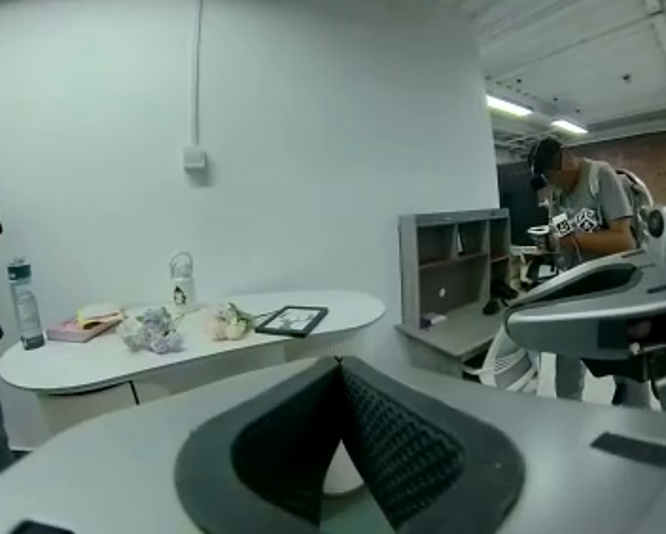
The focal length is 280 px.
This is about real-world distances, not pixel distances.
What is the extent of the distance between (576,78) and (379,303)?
3909 mm

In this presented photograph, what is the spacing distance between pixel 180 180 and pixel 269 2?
0.993 metres

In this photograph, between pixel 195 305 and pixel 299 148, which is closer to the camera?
pixel 195 305

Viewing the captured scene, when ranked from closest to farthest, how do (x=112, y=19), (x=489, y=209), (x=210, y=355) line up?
(x=210, y=355) → (x=112, y=19) → (x=489, y=209)

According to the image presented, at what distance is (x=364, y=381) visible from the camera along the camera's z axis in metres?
0.099

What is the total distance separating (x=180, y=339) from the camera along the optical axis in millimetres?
680

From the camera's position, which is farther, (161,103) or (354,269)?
(354,269)

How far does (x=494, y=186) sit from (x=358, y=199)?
1116mm

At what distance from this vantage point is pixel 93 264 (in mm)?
930

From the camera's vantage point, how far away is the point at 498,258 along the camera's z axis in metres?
1.700

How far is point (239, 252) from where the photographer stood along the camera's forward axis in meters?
1.161

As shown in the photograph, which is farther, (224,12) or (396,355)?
(396,355)

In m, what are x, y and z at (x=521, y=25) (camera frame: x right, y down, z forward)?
(1.635, -2.005, 1.621)

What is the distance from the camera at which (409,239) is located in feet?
4.645

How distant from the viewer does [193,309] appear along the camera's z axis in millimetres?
970

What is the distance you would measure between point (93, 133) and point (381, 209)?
4.378 ft

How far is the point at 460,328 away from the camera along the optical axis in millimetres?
1421

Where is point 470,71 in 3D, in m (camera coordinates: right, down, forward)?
(0.981, -1.359, 1.593)

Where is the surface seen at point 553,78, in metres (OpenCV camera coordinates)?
(2.701, -2.181, 2.436)

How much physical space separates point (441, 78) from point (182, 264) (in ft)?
5.871

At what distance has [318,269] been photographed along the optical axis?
1.313 meters

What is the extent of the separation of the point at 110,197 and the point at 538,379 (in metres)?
2.219

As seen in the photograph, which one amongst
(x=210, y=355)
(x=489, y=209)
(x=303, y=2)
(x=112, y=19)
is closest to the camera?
(x=210, y=355)
